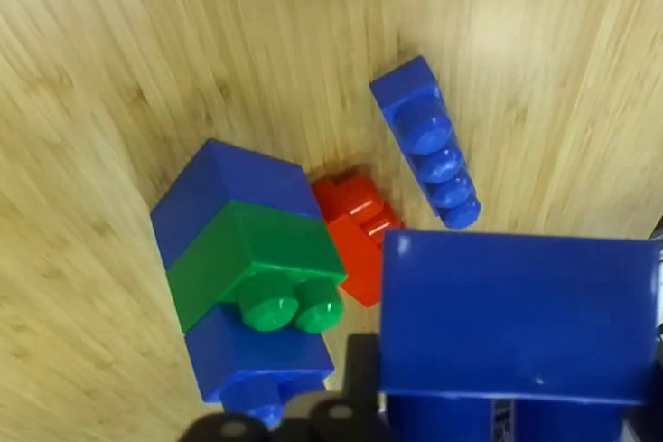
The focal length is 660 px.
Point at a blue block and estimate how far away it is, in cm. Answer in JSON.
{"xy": [230, 173], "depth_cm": 32.6}
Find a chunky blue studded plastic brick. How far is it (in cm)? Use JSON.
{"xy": [254, 367], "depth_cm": 31.2}
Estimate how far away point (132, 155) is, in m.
0.319
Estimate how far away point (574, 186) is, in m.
0.524
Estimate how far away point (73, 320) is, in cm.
42.2
